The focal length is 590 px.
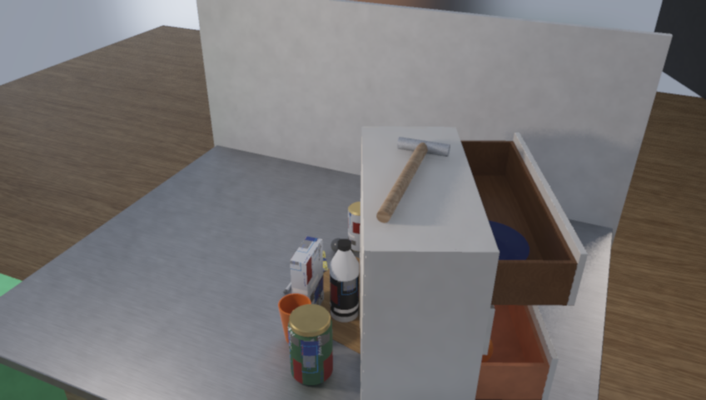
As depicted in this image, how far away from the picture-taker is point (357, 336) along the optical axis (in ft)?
4.269

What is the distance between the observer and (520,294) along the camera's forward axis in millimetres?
1013

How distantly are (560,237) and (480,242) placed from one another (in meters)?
0.170

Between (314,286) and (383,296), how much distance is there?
1.126ft

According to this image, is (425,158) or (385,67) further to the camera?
(385,67)

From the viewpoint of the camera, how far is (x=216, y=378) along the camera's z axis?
119.8 cm

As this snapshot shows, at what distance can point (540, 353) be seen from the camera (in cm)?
113.2

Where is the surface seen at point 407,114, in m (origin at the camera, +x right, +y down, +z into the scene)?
(0.164, -0.256, 1.763)

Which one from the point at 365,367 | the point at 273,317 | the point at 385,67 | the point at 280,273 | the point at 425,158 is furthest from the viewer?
the point at 385,67

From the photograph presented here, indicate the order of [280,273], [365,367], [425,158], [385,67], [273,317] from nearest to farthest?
[365,367] < [425,158] < [273,317] < [280,273] < [385,67]

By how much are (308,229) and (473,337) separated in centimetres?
71.8

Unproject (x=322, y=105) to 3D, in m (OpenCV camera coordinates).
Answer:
(-0.097, -0.300, 1.866)

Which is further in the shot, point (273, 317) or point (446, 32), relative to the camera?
point (446, 32)

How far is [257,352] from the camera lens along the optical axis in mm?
1261

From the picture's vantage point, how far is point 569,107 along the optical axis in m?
1.564

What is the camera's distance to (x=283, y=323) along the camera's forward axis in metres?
1.252

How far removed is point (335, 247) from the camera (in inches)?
60.86

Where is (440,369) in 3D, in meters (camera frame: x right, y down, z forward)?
(0.164, 0.316, 1.095)

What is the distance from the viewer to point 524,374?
1.115m

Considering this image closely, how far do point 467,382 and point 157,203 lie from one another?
109.7cm

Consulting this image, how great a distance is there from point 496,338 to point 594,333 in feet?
0.743

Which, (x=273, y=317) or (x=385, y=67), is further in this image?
(x=385, y=67)

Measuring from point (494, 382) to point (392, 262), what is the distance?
1.176 feet
